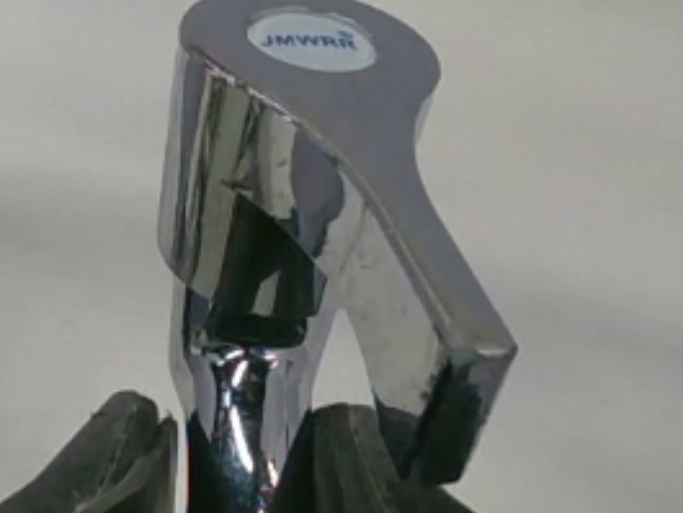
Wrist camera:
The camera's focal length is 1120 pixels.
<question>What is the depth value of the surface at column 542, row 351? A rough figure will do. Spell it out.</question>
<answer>Forty-six centimetres</answer>
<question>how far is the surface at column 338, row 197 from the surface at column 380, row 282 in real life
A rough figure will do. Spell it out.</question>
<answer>One centimetre</answer>
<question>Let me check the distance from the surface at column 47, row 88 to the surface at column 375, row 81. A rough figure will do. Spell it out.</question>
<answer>Forty-five centimetres</answer>
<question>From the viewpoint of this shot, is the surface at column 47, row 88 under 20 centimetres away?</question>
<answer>No</answer>
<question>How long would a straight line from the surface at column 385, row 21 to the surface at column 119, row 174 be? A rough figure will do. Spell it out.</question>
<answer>Forty centimetres</answer>
